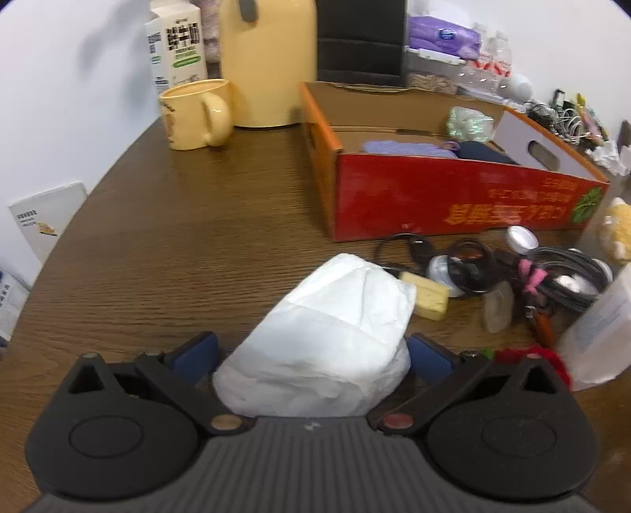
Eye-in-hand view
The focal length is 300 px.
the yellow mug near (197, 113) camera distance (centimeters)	30
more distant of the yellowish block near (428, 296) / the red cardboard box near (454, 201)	red cardboard box
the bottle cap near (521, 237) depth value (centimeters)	21
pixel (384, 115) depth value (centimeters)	35
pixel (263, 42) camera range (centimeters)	29
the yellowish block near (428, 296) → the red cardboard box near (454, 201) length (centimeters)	8
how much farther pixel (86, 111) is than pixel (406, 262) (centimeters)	29
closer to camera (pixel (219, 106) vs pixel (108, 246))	pixel (108, 246)
